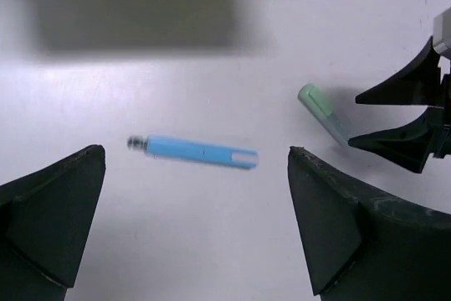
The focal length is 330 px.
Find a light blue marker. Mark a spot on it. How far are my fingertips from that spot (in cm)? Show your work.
Where the fingertips would meet: pixel (194, 153), depth: about 14.9 cm
Light blue marker: pixel (157, 146), depth: about 32.1 cm
Ahead = object depth - fingertip depth = 32.1 - 14.9 = 17.2 cm
Right of the fingertips: about -4.2 cm
Down from the fingertips: about 1.2 cm
Straight-line distance = sqrt(ahead^2 + right^2 + down^2) = sqrt(17.2^2 + (-4.2)^2 + 1.2^2) = 17.7 cm
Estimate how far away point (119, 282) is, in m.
0.303
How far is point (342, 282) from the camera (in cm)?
8.8
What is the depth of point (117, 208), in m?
0.308
